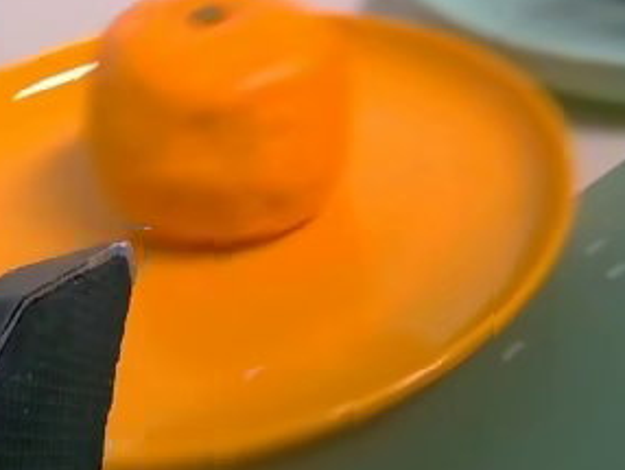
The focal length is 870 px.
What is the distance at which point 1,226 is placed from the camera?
0.774 feet

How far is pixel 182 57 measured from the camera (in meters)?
0.203

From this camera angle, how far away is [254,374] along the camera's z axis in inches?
7.25

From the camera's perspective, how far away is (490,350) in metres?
0.187

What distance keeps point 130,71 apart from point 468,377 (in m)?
0.105

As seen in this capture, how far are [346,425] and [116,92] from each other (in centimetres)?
9.7

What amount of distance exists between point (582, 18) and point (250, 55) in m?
0.159

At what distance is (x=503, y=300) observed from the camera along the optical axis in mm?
177

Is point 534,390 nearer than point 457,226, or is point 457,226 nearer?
point 534,390

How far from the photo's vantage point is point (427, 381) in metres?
0.171

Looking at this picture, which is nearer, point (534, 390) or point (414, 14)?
point (534, 390)

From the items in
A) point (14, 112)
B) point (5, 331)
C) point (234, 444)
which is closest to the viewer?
point (5, 331)

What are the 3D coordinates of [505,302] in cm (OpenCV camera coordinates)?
(4.0, 1.4, 17.6)

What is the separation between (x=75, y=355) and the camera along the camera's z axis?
83 mm

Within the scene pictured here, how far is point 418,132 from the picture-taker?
0.828ft

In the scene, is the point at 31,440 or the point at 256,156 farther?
the point at 256,156

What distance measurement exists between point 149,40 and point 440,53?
0.101 m

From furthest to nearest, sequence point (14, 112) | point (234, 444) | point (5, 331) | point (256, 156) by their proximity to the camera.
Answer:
1. point (14, 112)
2. point (256, 156)
3. point (234, 444)
4. point (5, 331)

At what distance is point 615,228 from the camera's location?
0.217m

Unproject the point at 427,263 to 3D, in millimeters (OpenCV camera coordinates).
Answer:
(28, 7, 207)

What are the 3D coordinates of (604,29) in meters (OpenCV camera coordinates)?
(0.105, -0.074, 0.301)

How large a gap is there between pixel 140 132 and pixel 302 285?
0.053 m

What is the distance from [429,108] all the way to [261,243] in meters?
0.075
